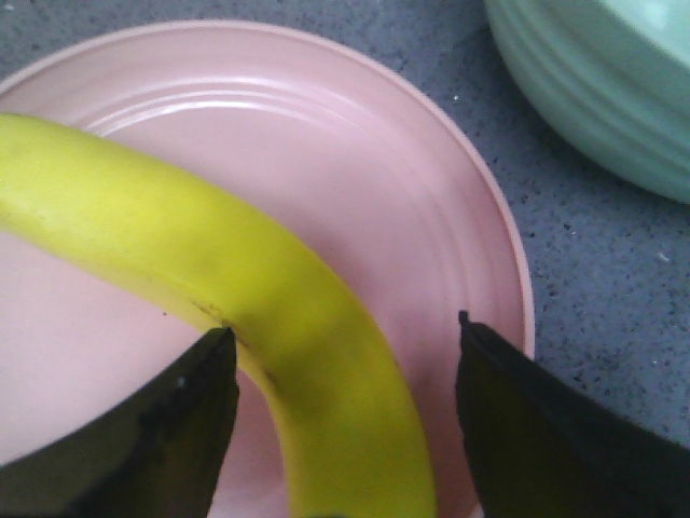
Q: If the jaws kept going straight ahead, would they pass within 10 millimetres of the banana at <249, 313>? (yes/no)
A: no
